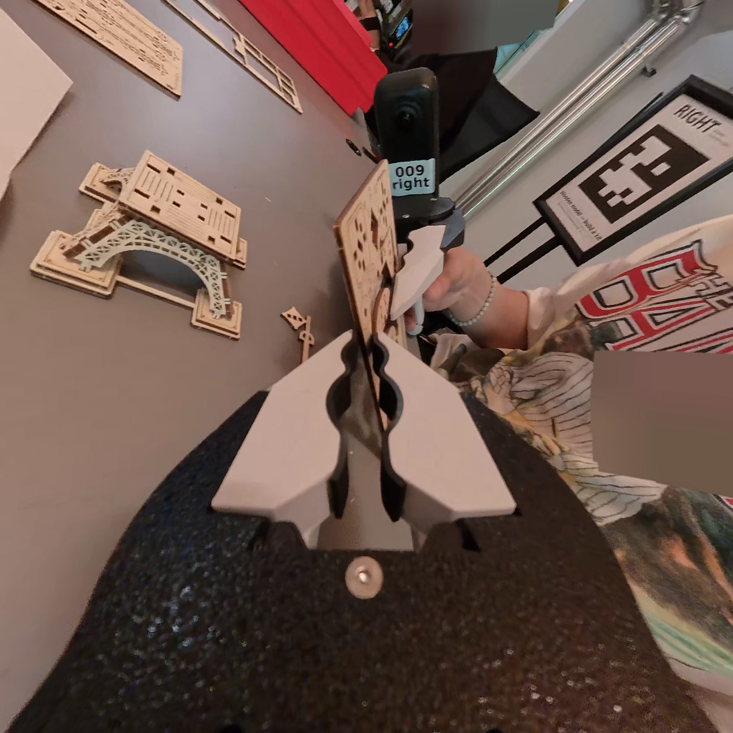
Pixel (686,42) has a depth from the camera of 100.7 inches.
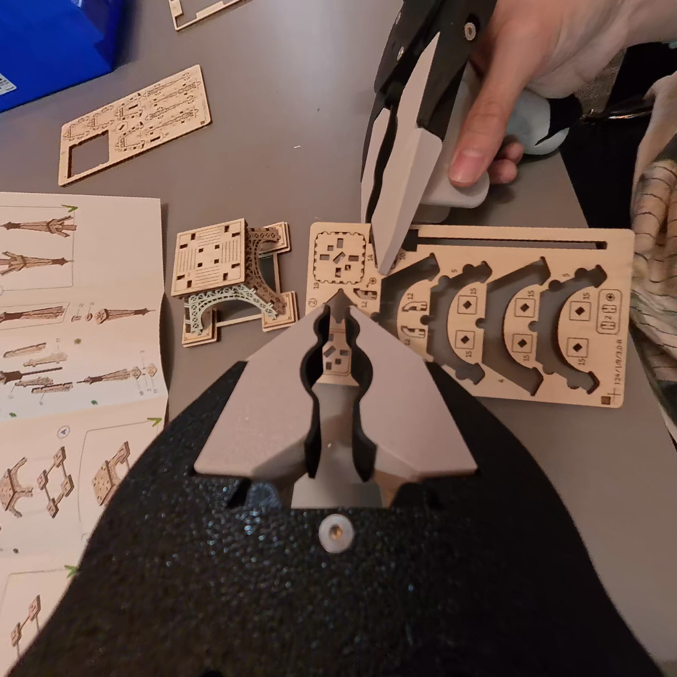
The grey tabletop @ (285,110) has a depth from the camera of 10.0 inches.
